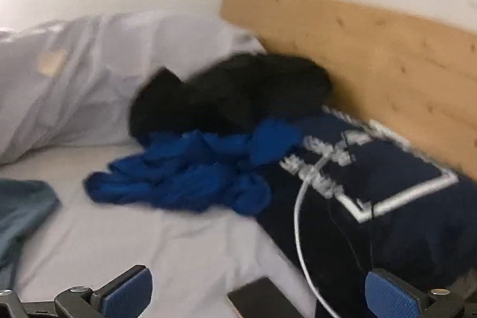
[request] quick one: in the image, would the navy pillow at (394, 210) go down or up to get to the wooden headboard at (403, 47)? Return JSON.
[reply] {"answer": "up"}
[request] Which is true of the bright blue garment at (198, 173) compared with the navy pillow at (394, 210): it is farther from the camera, or it is closer to the camera? Return JSON.
[reply] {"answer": "farther"}
[request] Horizontally in the photo, is the path from the navy pillow at (394, 210) to the black garment at (235, 94) to the right or to the left? Return JSON.
[reply] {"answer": "left"}
[request] If the robot picked up the wooden headboard at (403, 47), would it need to carry it left or right to reach the bright blue garment at (198, 173)? Return JSON.
[reply] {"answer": "left"}
